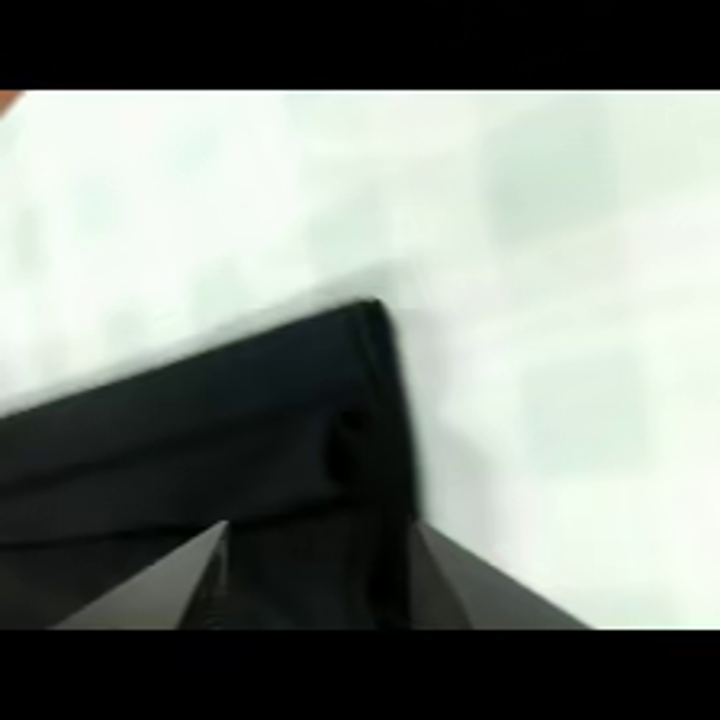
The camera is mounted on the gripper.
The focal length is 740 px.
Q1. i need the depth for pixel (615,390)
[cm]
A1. Its depth is about 22.2 cm.

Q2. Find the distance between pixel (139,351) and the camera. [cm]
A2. Maybe 37.2 cm.

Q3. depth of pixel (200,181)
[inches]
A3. Its depth is about 12.7 in.

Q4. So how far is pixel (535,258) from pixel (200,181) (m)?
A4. approx 0.159 m

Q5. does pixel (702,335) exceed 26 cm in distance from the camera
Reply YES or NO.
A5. NO

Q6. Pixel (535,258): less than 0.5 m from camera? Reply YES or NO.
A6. YES

